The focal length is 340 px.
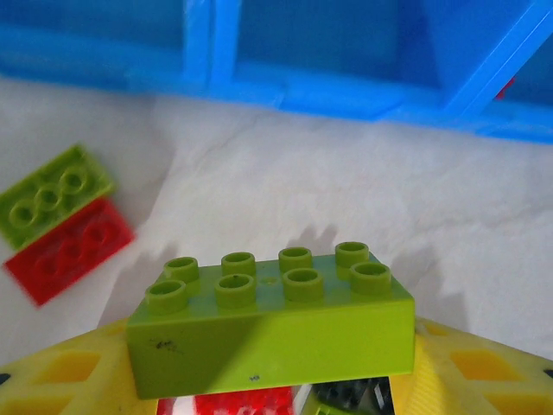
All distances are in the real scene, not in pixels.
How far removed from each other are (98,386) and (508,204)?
0.32 meters

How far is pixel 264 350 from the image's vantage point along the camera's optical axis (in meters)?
0.07

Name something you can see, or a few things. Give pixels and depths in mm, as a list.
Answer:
- lime green brick [272,328]: 72 mm

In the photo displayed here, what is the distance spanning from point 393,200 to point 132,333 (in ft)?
0.74

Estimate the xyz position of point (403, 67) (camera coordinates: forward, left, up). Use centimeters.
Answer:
(24.7, -9.7, 10.3)

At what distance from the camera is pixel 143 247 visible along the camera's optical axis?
22.2 cm

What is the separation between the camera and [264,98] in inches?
7.82

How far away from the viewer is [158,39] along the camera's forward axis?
0.22m

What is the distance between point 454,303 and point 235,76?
0.24m

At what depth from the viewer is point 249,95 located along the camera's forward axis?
0.20 m

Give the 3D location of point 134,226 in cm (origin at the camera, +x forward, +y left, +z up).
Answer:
(22.1, 9.0, -1.1)

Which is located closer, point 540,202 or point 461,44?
point 461,44

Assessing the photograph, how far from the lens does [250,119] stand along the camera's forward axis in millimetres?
238

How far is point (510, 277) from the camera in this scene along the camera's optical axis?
0.28m

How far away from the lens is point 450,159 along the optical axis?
0.887 feet

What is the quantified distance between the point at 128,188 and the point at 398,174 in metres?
0.20

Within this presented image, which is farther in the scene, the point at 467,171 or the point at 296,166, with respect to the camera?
the point at 467,171

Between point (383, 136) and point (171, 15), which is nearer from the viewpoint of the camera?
point (171, 15)
